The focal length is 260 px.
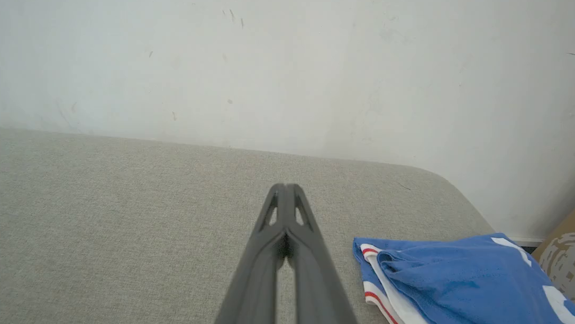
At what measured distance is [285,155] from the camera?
0.462 metres

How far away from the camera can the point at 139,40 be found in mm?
490

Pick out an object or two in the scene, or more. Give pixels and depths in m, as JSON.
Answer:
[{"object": "garment", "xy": [474, 290], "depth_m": 0.221}]

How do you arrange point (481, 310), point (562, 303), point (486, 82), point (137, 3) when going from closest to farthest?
point (481, 310), point (562, 303), point (137, 3), point (486, 82)

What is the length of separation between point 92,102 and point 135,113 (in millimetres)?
94

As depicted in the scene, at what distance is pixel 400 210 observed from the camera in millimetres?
367

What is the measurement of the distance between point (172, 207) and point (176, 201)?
0.012m

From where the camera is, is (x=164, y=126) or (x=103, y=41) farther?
(x=164, y=126)

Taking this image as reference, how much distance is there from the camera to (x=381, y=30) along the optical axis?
47.0 centimetres

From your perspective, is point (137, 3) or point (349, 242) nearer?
point (349, 242)

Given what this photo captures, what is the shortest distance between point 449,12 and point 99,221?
614mm

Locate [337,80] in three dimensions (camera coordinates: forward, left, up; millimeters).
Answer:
(524, -101, 166)

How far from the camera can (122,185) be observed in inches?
13.07

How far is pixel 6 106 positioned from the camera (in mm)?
580

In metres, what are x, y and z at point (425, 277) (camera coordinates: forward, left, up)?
(0.232, -0.123, -0.102)

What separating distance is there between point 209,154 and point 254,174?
9.4 centimetres

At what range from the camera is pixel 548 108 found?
21.23 inches

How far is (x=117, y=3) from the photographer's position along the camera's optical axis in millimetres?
454
